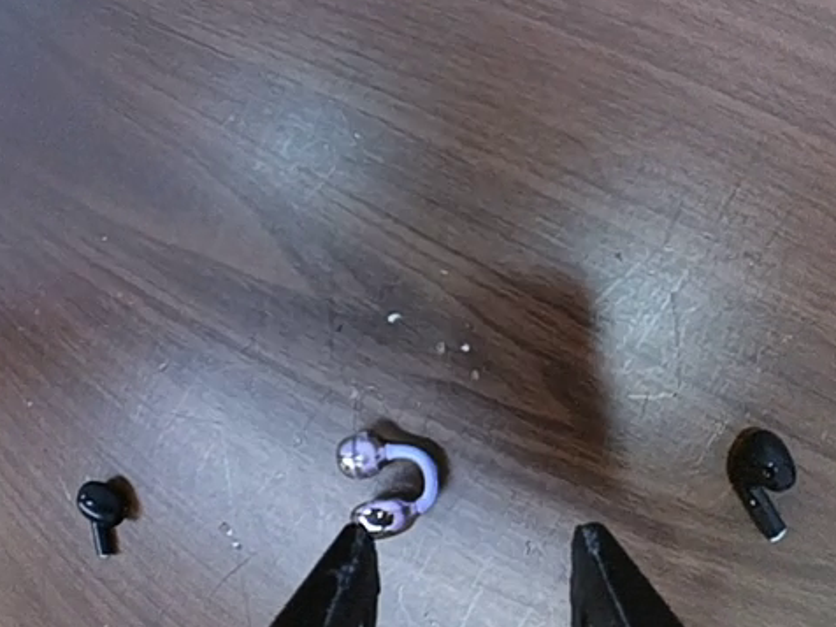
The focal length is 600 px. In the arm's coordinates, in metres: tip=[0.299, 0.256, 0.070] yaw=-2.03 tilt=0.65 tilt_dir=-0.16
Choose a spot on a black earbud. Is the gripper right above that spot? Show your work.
Black earbud: at (761, 464)
Going straight down, the gripper lands at: (522, 485)
Gap right in the picture ≈ 0.062 m
Gap up in the picture ≈ 0.004 m
Picture right, in the arm's axes = (cos(yaw), sin(yaw)) = (cos(-2.03), sin(-2.03)) = (-0.443, -0.896)
Picture up, in the arm's axes = (-sin(yaw), cos(yaw)) = (0.896, -0.443)
Move = gap right · picture right + gap up · picture up = 0.062 · (-0.443, -0.896) + 0.004 · (0.896, -0.443) = (-0.024, -0.057) m
Goal = tip + move = (0.299, 0.256) + (-0.024, -0.057) = (0.275, 0.199) m
Length of the move = √((-0.024)² + (-0.057)²) = 0.062 m
Lined up (within 0.02 m)? 0.062 ≥ 0.02, so no
